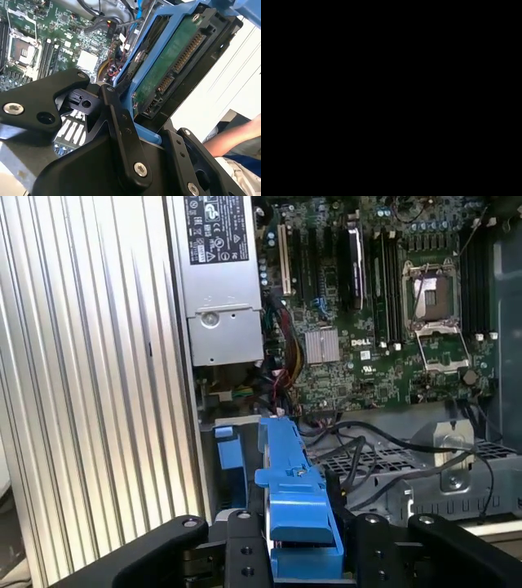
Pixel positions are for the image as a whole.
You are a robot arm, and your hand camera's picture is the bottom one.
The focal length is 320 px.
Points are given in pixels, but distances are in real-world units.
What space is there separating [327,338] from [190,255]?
223mm

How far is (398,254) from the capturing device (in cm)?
43.5

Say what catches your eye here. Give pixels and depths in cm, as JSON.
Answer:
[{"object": "blue bracket", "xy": [293, 498], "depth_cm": 11.4}]

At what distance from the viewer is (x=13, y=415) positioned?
19.05 inches

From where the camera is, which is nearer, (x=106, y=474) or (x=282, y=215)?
(x=282, y=215)

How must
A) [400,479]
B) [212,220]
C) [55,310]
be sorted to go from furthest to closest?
[55,310] > [400,479] > [212,220]

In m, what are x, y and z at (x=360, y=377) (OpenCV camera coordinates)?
(0.140, -0.028, 0.456)

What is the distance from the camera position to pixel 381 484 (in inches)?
14.96

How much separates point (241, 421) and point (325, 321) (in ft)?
0.699

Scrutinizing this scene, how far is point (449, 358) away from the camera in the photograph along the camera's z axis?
454 mm

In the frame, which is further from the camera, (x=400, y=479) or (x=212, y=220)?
(x=400, y=479)

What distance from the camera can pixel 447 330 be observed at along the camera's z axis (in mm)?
442

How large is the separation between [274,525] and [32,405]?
1.685 feet

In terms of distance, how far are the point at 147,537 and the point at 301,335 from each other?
380 millimetres

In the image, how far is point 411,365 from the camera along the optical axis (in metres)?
0.454

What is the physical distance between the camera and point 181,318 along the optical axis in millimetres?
286

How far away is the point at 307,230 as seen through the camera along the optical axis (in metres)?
0.425

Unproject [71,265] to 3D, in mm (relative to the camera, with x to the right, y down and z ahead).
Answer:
(-267, -185, 450)
